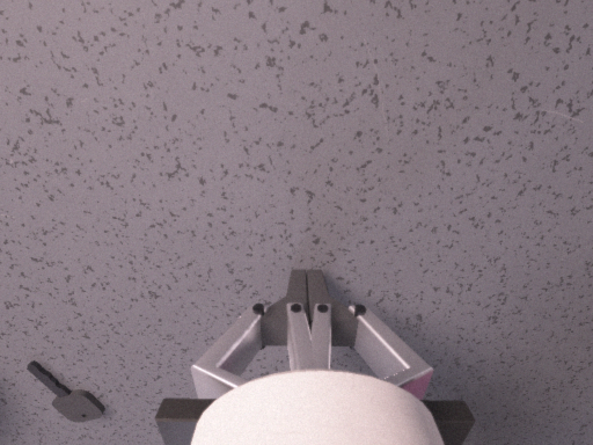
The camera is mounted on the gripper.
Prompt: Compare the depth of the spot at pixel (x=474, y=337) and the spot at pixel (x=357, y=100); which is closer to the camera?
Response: The spot at pixel (x=357, y=100).

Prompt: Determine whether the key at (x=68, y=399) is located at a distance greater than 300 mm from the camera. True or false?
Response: False.

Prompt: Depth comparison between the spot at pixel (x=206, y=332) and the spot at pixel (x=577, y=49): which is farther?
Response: The spot at pixel (x=206, y=332).

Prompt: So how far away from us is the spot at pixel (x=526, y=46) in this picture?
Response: 96 mm.

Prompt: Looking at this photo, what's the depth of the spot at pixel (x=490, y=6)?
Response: 91 mm.

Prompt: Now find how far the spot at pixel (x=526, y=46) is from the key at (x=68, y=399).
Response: 301 mm.

